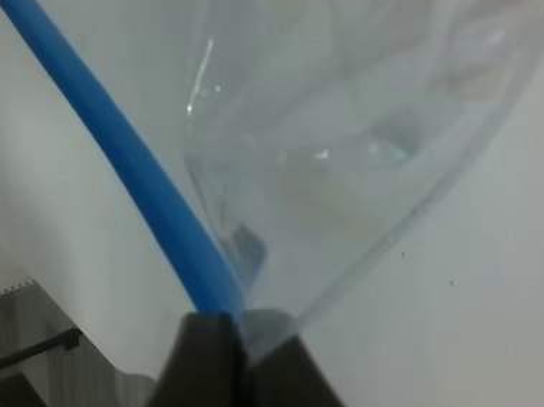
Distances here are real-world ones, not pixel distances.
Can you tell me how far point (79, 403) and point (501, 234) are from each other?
2345mm

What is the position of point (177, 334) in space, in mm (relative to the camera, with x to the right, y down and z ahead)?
(-51, 71, 468)

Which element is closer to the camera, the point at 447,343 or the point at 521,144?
the point at 521,144

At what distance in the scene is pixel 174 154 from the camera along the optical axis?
0.416 metres

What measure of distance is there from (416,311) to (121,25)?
212 mm

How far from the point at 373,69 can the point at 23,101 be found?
334mm

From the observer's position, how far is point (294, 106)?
335mm

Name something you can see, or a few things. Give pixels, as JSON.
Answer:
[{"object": "blue strip", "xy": [65, 79]}]

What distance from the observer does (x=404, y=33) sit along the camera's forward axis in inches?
11.13

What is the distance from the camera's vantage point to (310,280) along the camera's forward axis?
0.357 metres

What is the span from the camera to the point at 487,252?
0.283m

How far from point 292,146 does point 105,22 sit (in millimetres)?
154

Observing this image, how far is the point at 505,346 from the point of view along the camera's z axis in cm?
28.7

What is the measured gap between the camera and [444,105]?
0.912 feet

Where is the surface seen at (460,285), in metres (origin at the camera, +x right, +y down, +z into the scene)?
(0.062, 0.027, 0.295)

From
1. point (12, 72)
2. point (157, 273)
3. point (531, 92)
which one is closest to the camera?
point (531, 92)

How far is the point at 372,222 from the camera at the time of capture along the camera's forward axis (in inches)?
12.55

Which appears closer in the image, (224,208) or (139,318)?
(224,208)
